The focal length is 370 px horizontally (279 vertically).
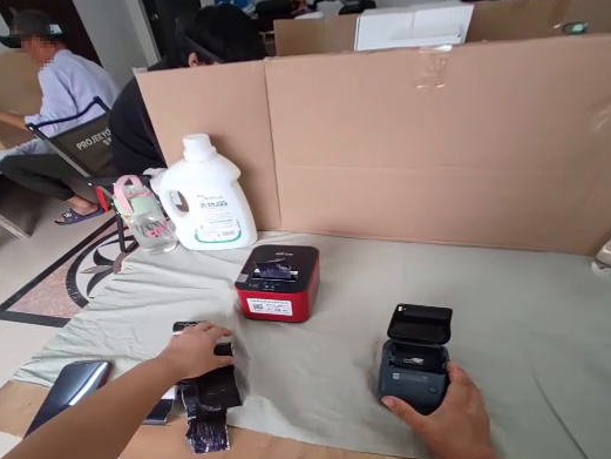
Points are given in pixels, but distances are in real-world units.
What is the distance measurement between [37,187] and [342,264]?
179.9 cm

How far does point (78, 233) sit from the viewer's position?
1996 millimetres

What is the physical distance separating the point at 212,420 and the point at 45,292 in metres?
1.44

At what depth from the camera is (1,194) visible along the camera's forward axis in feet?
6.04

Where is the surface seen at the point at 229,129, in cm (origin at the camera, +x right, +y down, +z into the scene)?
(-14.8, -23.8, 76.0)

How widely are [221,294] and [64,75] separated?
1619mm

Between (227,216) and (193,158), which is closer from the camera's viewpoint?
(193,158)

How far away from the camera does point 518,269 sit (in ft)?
2.42

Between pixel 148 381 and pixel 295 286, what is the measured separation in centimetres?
28.0

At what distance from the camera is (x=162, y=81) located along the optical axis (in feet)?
2.25

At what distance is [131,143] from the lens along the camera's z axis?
4.255 ft

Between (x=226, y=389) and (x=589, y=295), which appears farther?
(x=589, y=295)

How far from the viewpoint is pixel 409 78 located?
650 mm

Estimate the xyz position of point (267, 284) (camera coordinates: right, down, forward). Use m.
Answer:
(-0.061, 0.114, 0.571)

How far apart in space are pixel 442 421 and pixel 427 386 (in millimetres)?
59

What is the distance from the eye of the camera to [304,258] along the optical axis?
0.62 metres

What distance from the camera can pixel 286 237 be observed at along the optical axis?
0.85m

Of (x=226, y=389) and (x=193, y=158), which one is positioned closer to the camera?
(x=226, y=389)

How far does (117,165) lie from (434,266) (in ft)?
3.96

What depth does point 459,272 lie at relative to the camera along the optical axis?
736mm

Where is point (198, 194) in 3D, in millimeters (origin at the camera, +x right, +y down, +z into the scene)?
(-209, -86, 736)
